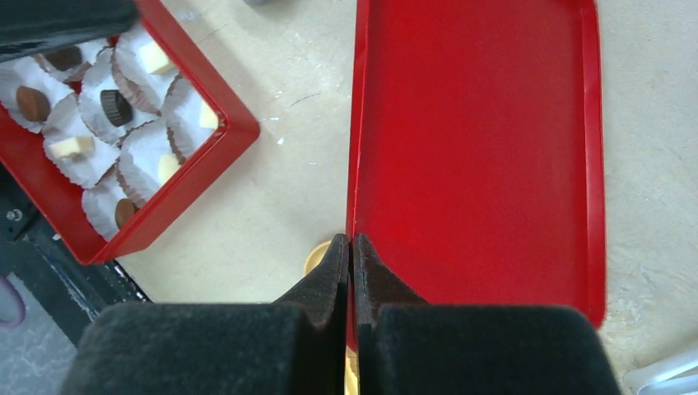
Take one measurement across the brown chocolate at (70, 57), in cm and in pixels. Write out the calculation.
True span ≈ 3.3 cm
Opposite edges: (50, 63), (82, 55)
Span in the image = √((82 - 50)² + (63 - 55)²) = 33 px
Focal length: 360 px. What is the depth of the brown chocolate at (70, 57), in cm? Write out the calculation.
Distance = focal length · true span / span in the image = 360 · 3.3 / 33 = 36.0 cm
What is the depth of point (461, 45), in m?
0.19
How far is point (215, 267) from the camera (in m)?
0.37
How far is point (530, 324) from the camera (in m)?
0.03
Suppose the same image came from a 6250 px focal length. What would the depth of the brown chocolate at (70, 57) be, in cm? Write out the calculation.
Distance = focal length · true span / span in the image = 6250 · 3.3 / 33 = 625.0 cm
